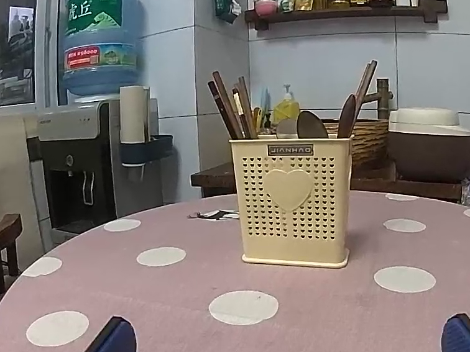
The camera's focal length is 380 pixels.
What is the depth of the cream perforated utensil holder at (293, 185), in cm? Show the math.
Actual size ≈ 13.2 cm
Edge pixels: (238, 203), (348, 203)
Apparent size = 348 − 238 = 110 px
Distance from the camera = focal length × actual size / apparent size = 380 × 13.2 / 110 = 45.6 cm
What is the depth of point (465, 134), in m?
0.867
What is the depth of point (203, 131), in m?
1.224
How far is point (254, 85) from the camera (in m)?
1.503
